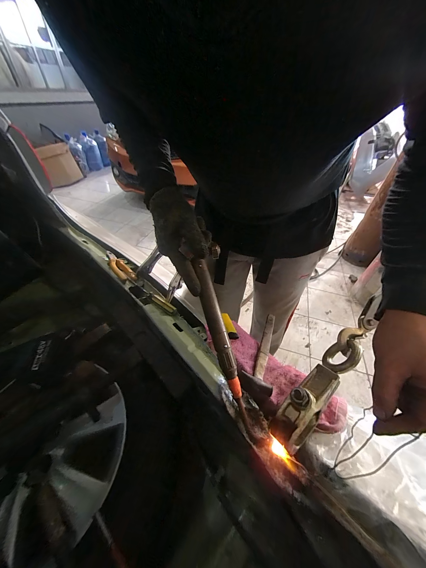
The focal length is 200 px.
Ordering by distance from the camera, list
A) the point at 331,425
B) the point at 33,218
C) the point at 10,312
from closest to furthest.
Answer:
the point at 331,425 → the point at 10,312 → the point at 33,218

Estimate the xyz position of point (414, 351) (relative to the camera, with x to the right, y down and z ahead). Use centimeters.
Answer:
(21.0, 7.0, 21.3)

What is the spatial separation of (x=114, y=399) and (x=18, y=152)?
0.814 m

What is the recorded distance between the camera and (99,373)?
0.509 meters

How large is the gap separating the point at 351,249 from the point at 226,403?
1.982 meters

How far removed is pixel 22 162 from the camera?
0.662 meters

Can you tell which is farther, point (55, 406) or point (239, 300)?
point (239, 300)

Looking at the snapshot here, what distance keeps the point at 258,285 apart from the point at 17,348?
0.752 metres

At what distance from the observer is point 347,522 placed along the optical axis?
225 millimetres

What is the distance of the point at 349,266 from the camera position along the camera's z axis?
73.68 inches

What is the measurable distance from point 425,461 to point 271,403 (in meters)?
0.209

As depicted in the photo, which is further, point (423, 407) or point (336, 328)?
point (336, 328)

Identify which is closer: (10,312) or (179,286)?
(179,286)

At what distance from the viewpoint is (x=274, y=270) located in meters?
0.587

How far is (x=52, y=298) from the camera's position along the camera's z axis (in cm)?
79.2

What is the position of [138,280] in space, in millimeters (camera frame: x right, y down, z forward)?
(-204, -9, 558)

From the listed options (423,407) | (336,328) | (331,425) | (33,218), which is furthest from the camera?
(336,328)

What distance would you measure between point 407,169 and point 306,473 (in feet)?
1.482

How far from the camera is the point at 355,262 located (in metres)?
1.794

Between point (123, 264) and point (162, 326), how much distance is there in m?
0.251

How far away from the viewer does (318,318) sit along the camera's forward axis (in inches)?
55.55

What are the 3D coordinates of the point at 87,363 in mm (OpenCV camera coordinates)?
(-328, 208, 535)

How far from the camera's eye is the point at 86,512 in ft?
1.242
